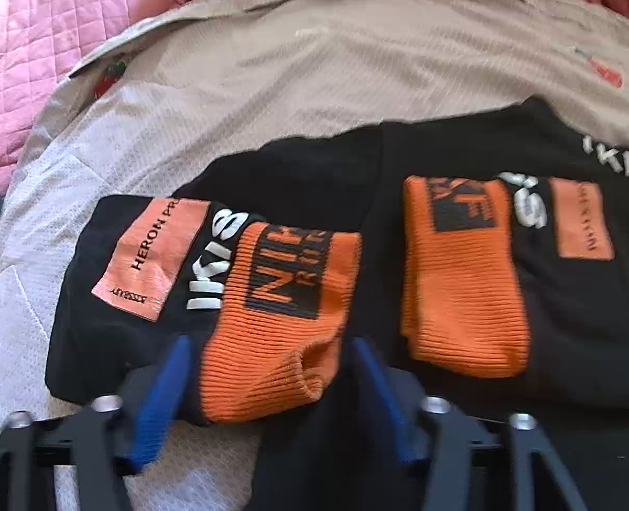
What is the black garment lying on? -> A pale textured sheet
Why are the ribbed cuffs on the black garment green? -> The ribbed cuffs are not green; they are orange.
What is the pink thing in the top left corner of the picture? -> It is a piece of pink quilted fabric.
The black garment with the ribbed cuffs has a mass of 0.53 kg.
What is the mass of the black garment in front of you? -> The black garment has a mass of 0.53 kg.
Order the salmon label located at <151, 262> and the pale textured sheet located at <180, 89> by distance to the camera: which is closest? -> The salmon label
